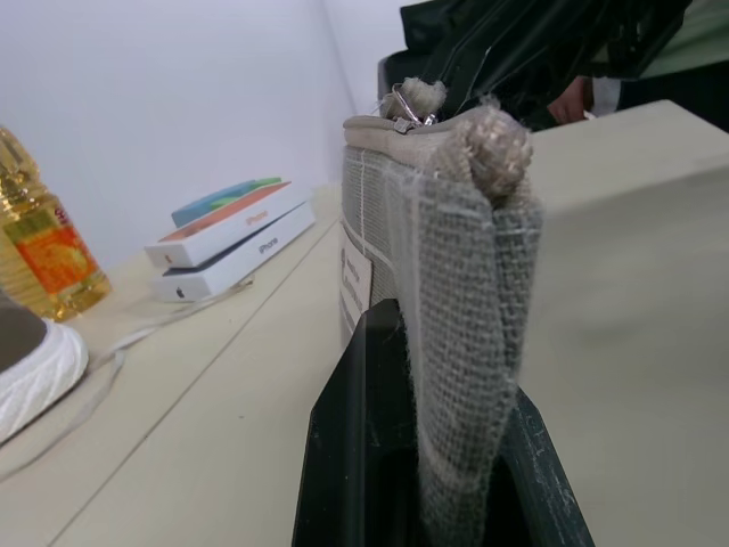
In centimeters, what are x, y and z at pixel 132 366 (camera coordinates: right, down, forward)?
(-17.2, 6.8, 33.6)

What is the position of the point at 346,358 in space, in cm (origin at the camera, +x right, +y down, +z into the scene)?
(-0.2, 1.3, 7.2)

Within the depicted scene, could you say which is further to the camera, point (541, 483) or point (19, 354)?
point (19, 354)

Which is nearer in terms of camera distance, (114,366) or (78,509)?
(78,509)

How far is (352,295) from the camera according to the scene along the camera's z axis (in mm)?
136

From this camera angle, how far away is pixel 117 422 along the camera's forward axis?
0.27 meters

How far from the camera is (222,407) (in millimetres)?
251

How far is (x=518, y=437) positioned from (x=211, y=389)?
0.24 meters

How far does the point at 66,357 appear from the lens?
0.32 metres

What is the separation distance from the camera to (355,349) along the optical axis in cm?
7.2

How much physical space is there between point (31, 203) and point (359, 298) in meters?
0.49

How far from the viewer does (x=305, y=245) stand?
0.47 metres

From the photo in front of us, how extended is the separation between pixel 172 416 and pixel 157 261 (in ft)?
0.82

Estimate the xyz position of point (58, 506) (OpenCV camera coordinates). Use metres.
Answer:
(-0.149, 0.114, 0.220)

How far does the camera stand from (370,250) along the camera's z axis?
114 millimetres

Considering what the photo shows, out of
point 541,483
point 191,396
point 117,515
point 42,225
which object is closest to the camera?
point 541,483

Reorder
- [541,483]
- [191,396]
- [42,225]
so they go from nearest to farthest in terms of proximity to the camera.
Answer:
1. [541,483]
2. [191,396]
3. [42,225]

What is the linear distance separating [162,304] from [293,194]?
0.18 m

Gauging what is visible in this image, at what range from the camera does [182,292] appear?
1.406 ft

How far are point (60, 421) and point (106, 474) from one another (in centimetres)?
9.0

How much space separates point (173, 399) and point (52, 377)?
103 millimetres

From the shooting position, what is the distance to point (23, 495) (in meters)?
0.24
